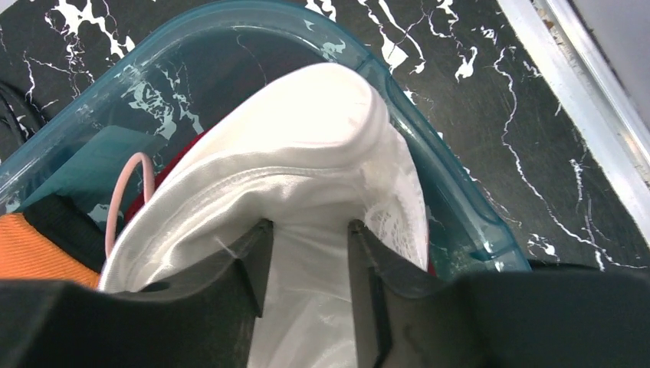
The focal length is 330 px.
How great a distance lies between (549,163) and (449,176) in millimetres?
117

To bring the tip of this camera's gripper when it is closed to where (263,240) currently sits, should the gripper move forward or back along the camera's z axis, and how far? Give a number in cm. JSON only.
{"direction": "back", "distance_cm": 2.8}

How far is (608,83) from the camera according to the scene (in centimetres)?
21.1

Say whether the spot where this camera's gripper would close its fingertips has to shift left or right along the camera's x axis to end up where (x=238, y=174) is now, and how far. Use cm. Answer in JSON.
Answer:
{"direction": "left", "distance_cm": 2.3}

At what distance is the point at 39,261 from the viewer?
177 millimetres

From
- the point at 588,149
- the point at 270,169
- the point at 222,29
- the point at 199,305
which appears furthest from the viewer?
the point at 588,149

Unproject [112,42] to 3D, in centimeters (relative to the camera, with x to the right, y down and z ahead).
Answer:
(-16.0, -10.9, 24.7)

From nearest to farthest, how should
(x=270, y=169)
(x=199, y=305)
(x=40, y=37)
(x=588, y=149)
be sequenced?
(x=199, y=305)
(x=270, y=169)
(x=588, y=149)
(x=40, y=37)

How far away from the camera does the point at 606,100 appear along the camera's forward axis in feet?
0.694

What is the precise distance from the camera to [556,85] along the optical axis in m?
0.214

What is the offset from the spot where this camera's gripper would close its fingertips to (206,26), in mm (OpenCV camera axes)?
(-47, -92, 2)

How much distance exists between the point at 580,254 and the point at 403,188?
16.9cm

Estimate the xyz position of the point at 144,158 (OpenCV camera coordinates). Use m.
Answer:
(-0.108, -0.017, 0.197)

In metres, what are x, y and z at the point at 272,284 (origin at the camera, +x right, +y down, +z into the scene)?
(-0.023, 0.042, 0.144)

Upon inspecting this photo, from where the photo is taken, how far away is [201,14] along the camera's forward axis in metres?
0.152

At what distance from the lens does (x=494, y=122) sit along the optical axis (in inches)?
8.60

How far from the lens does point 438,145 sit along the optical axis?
14.8cm

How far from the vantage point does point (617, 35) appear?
21.1 centimetres

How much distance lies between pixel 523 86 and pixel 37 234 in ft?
0.992

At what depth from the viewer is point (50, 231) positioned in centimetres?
18.1

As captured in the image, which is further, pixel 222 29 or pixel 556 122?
pixel 556 122

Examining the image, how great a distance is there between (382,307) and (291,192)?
0.224 ft

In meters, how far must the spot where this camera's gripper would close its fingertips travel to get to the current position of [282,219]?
0.019

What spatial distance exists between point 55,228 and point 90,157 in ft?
0.146

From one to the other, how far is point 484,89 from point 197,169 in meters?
0.191

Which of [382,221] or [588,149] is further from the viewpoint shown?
[588,149]

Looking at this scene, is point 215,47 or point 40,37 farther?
point 40,37
